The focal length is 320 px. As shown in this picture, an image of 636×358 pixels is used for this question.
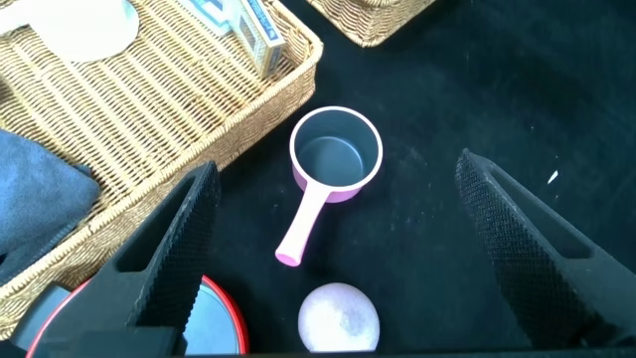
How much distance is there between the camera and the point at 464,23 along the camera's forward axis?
0.441 metres

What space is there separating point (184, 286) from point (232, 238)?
0.228m

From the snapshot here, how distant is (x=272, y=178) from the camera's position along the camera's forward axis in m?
0.337

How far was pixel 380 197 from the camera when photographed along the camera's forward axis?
33.6cm

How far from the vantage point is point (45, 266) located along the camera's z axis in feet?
0.758

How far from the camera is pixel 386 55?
1.336 ft

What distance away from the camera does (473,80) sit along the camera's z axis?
0.407 m

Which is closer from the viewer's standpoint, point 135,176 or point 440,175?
point 135,176

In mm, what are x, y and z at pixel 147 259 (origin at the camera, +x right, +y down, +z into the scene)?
(-42, 21, 82)

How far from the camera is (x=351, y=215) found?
32.6 cm

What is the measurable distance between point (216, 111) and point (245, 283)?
7.21 inches

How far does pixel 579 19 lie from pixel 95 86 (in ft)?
2.141

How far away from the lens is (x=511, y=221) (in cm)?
8.8

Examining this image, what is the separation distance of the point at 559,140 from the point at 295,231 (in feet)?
1.156

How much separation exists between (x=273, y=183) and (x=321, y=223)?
64mm

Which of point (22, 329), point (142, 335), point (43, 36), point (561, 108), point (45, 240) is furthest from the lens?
point (561, 108)

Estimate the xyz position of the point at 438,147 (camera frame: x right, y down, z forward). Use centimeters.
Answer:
(14.5, -3.4, 36.5)

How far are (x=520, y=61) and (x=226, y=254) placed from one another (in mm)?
444

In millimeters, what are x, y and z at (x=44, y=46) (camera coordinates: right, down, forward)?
(-301, -148, 358)

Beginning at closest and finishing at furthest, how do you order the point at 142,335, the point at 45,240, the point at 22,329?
1. the point at 142,335
2. the point at 22,329
3. the point at 45,240

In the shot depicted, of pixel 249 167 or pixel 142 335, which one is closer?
pixel 142 335

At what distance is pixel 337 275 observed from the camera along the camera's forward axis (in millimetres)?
304

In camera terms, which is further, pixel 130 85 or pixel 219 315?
pixel 130 85
